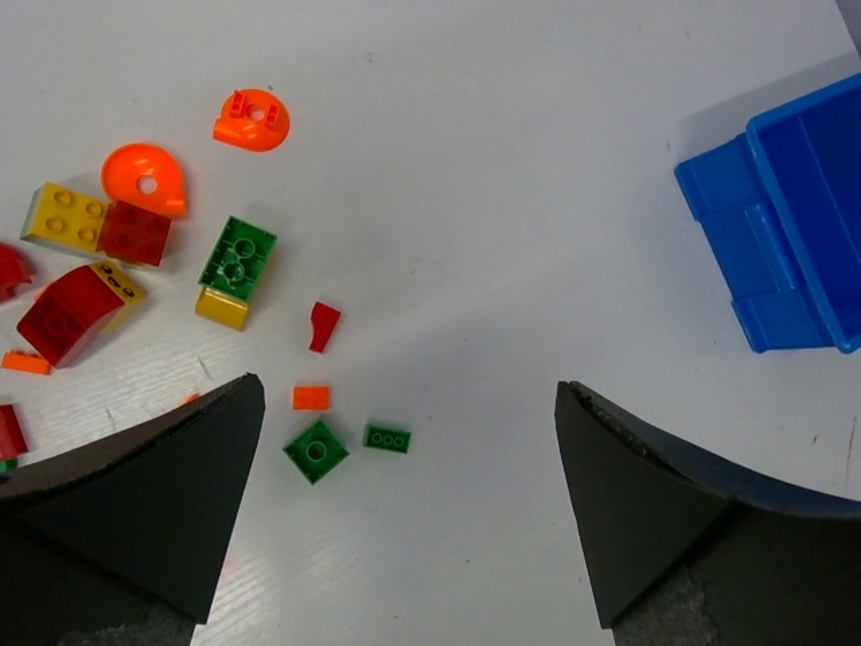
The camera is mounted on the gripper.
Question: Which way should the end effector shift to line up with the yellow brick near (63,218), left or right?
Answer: Left.

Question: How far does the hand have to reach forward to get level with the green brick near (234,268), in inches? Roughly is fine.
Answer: 6in.

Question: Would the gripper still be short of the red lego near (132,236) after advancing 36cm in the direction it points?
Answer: No.

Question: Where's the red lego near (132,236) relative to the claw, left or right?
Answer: Left.

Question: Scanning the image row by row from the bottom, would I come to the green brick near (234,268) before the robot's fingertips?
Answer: No.

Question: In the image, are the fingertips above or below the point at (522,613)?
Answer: Above.

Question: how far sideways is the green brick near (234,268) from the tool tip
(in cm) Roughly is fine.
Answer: 12cm left.

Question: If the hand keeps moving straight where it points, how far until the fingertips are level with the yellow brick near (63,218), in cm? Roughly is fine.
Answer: 16cm.

